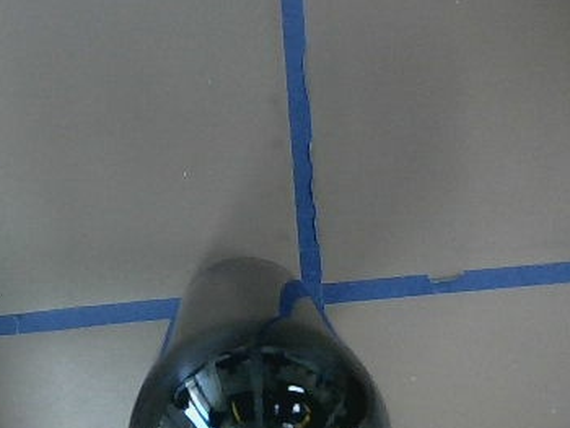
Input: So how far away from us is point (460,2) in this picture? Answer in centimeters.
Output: Its depth is about 35.9 centimeters.
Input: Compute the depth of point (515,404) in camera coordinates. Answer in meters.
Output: It's about 0.373 meters away.
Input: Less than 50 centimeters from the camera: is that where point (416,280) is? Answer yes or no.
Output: yes
